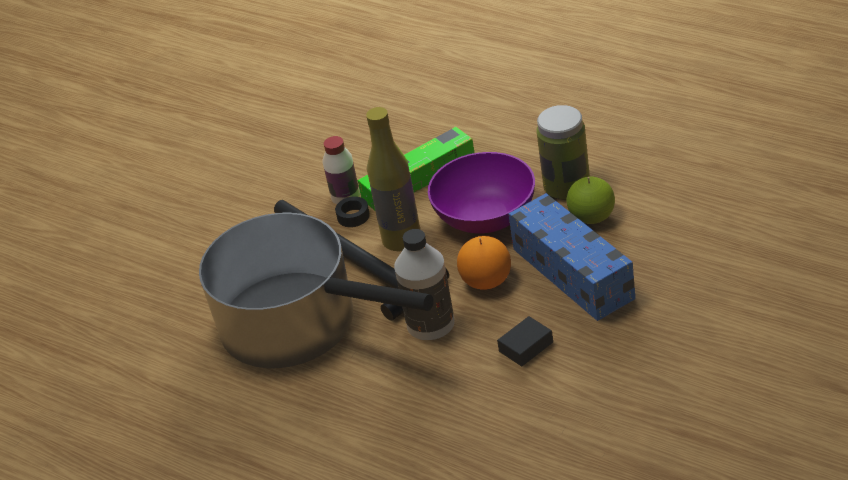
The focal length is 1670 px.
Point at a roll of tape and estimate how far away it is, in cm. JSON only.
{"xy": [354, 217], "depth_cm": 249.6}
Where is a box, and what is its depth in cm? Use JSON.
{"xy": [572, 256], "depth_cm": 228.2}
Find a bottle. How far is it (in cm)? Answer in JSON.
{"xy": [390, 183], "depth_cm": 236.7}
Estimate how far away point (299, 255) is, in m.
2.417
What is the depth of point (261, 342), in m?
2.269
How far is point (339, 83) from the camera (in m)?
2.798
